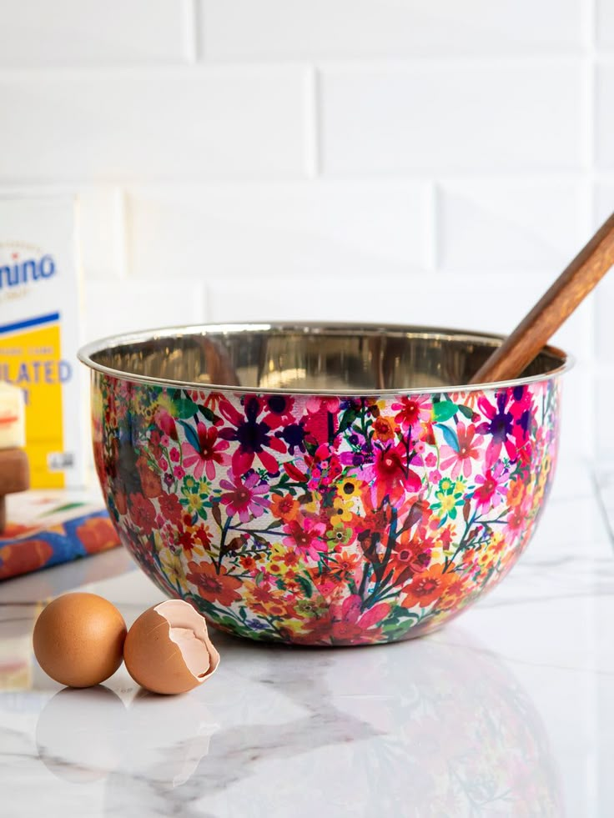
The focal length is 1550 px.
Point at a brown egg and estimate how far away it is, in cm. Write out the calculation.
Location: (79, 639)
Opposite edges: (67, 684), (93, 594)
Apparent span = sqrt((93 - 67)**2 + (684 - 594)**2) = 94 px
Real span ~ 4.4 cm
Distance from the camera = focal length * real span / apparent span = 1550 * 4.4 / 94 = 72.6 cm
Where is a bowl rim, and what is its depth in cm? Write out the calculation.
Location: (314, 331)
Opposite edges: (80, 351), (574, 361)
Apparent span = sqrt((574 - 80)**2 + (361 - 351)**2) = 494 px
Real span ~ 27.5 cm
Distance from the camera = focal length * real span / apparent span = 1550 * 27.5 / 494 = 86.3 cm
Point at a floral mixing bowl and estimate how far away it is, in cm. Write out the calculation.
Location: (323, 471)
Opposite edges: (96, 454), (546, 488)
Apparent span = sqrt((546 - 96)**2 + (488 - 454)**2) = 451 px
Real span ~ 21.3 cm
Distance from the camera = focal length * real span / apparent span = 1550 * 21.3 / 451 = 73.2 cm
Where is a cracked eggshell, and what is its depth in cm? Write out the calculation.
Location: (169, 649)
Opposite edges: (168, 599), (172, 693)
Apparent span = sqrt((172 - 168)**2 + (693 - 599)**2) = 94 px
Real span ~ 4.4 cm
Distance from the camera = focal length * real span / apparent span = 1550 * 4.4 / 94 = 72.6 cm
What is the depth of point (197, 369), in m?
0.879
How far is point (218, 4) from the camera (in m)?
1.132
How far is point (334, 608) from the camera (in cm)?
73.7
